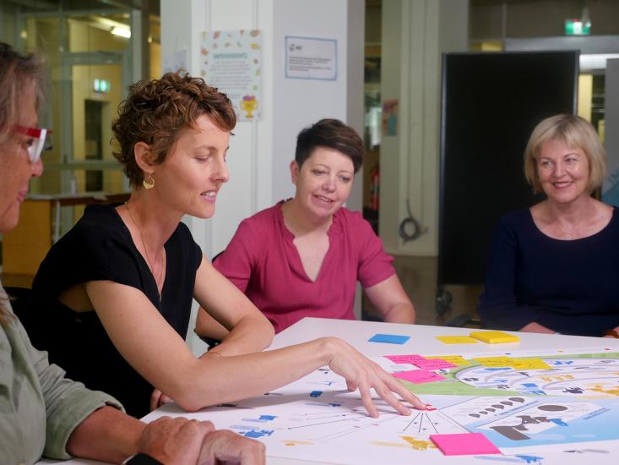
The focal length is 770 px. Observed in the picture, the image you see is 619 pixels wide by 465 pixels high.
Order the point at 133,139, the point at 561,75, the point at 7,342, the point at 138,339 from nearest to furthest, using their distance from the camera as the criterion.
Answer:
the point at 7,342 < the point at 138,339 < the point at 133,139 < the point at 561,75

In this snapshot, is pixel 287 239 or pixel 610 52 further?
pixel 610 52

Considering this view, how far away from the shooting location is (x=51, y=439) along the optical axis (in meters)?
1.41

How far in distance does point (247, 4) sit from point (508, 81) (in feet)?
9.92

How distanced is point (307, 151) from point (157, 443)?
1902 mm

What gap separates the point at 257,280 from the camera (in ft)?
9.82

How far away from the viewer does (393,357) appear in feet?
6.92

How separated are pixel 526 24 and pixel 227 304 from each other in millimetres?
10396

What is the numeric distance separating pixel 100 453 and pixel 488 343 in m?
1.31

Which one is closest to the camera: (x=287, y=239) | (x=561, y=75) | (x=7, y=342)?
(x=7, y=342)

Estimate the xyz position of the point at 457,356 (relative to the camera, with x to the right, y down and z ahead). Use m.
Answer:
(0.41, 0.34, 2.13)

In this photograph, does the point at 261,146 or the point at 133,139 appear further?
the point at 261,146

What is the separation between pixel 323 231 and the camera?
3.07m

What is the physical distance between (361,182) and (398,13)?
5891 mm

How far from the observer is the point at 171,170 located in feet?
6.55

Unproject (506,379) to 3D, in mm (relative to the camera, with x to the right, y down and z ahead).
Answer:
(480, 358, 1887)

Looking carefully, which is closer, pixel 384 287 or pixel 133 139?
pixel 133 139

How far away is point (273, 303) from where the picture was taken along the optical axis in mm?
2947

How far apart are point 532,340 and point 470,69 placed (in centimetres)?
443

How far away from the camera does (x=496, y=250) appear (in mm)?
3188

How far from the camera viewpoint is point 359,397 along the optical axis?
1.74 metres

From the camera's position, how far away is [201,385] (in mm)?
1615

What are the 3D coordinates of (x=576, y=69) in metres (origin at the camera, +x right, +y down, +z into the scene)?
(2.14, -1.30, 6.20)
